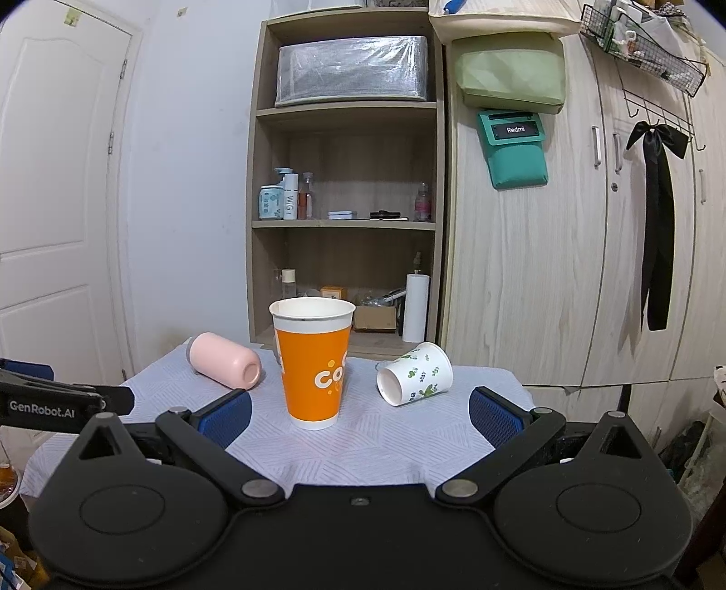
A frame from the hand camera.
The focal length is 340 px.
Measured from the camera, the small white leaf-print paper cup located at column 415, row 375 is 404 millimeters away.
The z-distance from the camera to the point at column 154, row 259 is 1249 millimeters.
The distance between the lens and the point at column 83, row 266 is 1023 millimeters.
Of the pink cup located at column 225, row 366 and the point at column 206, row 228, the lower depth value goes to the pink cup located at column 225, row 366.
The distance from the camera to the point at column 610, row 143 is 558 millimeters.
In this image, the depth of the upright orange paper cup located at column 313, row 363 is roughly 331 millimeters.
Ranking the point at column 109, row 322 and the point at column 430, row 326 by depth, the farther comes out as the point at column 109, row 322.
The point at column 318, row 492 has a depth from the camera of 57 millimeters.
